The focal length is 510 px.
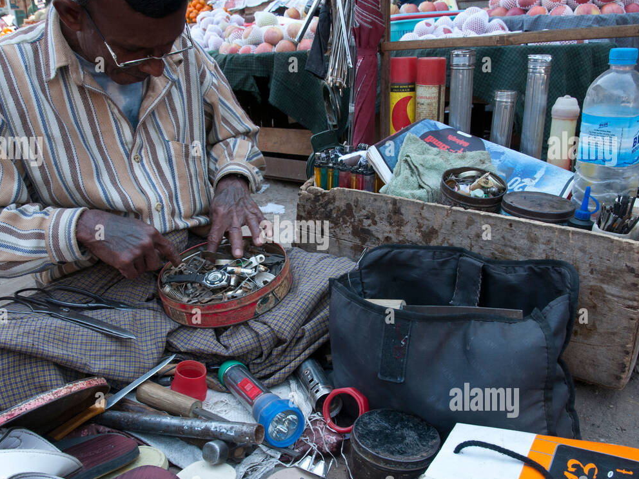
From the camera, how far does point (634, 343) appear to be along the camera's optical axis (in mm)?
1735

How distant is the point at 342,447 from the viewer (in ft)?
5.23

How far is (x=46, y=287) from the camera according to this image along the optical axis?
186cm

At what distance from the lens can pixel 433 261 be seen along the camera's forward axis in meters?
1.82

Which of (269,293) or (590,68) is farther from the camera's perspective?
(590,68)

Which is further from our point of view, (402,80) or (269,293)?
(402,80)

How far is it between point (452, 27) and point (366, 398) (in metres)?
2.89

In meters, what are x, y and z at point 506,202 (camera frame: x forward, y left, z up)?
(1.87, -0.67, 0.13)

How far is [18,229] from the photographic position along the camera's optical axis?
161cm

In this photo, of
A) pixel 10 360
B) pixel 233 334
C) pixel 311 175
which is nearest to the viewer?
pixel 10 360

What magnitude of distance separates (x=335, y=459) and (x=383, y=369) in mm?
330

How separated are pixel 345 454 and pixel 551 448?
1.94 ft

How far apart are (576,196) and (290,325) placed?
120 centimetres

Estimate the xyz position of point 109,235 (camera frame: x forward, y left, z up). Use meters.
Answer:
(1.66, 0.69, 0.01)

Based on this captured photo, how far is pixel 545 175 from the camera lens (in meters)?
2.14

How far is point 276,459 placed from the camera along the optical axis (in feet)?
5.02

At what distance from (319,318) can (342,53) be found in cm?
172

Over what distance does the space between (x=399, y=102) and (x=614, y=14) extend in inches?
86.3

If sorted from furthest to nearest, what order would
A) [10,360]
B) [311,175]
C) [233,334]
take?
1. [311,175]
2. [233,334]
3. [10,360]

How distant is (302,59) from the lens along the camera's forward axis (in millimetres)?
3944

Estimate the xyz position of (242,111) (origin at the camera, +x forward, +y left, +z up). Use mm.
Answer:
(2310, 350, 574)

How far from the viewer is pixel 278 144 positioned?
15.4 feet

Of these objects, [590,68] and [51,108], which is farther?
[590,68]
